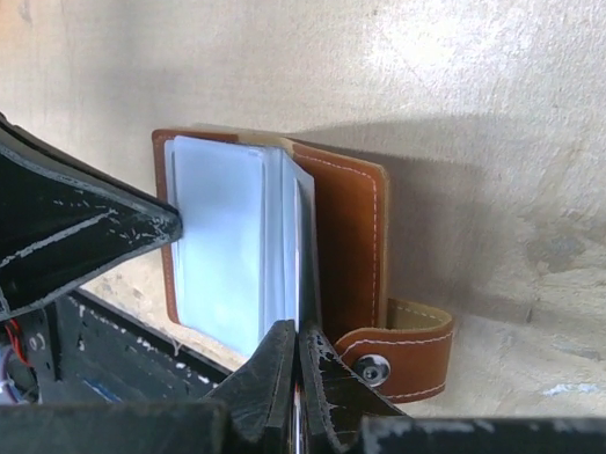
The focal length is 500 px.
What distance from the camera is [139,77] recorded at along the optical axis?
255mm

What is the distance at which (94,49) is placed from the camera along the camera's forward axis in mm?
275

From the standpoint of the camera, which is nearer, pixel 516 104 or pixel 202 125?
pixel 516 104

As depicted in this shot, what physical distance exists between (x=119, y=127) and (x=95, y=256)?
9.3 cm

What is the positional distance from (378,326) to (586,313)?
6.3 cm

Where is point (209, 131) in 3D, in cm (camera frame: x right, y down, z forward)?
(-4.3, -4.3, 23.0)

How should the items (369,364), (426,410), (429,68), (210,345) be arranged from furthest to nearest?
(210,345) → (426,410) → (429,68) → (369,364)

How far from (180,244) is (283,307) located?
0.072m

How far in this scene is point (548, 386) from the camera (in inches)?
6.14

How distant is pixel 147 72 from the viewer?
0.250m

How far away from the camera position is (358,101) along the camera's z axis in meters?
0.178

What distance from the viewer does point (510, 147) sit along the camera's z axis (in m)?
0.148

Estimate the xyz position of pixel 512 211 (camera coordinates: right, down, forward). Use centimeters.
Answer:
(6.3, -0.5, 15.2)

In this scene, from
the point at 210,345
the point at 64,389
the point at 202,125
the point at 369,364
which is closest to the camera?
the point at 369,364

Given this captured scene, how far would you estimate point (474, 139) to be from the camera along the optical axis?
155mm

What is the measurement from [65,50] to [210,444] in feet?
1.034

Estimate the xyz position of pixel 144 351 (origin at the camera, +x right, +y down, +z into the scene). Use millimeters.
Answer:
(-99, 77, 309)

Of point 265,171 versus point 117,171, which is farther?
point 117,171

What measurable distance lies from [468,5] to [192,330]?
20.7cm

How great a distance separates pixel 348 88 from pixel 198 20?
8.3cm

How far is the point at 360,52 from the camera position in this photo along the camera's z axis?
0.568 ft

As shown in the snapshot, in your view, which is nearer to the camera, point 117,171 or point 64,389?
point 117,171

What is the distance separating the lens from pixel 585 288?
0.143 metres
